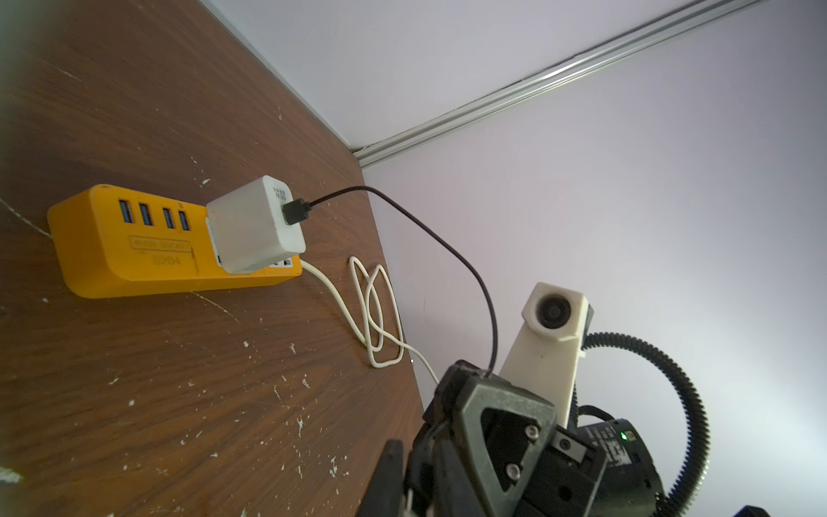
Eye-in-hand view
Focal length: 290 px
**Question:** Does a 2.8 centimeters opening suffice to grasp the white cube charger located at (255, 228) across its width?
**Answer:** No.

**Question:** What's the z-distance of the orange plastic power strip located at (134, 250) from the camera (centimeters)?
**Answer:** The depth is 14.9 centimeters.

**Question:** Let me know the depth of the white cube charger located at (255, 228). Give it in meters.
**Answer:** Around 0.192 meters.

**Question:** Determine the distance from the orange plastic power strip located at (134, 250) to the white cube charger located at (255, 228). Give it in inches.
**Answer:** Somewhere around 2.4 inches.

